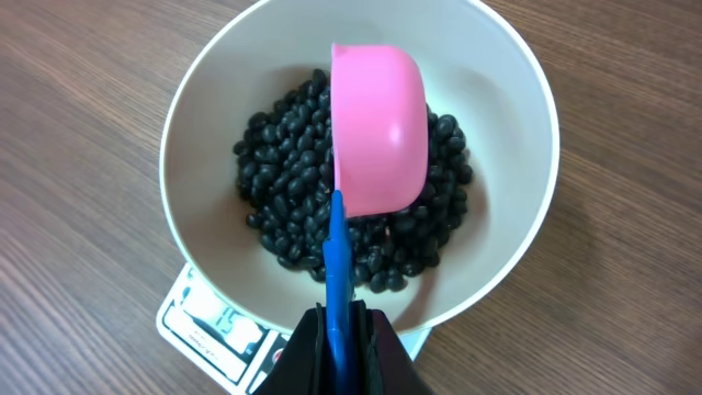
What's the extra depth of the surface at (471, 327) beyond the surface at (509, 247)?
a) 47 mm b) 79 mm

b) 79 mm

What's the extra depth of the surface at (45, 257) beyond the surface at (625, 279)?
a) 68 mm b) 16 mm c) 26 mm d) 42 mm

a) 68 mm

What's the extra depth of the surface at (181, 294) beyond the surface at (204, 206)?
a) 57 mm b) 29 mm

a) 57 mm

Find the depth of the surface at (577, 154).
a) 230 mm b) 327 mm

a) 230 mm

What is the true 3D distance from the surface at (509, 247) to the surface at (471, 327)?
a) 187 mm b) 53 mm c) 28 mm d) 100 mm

d) 100 mm

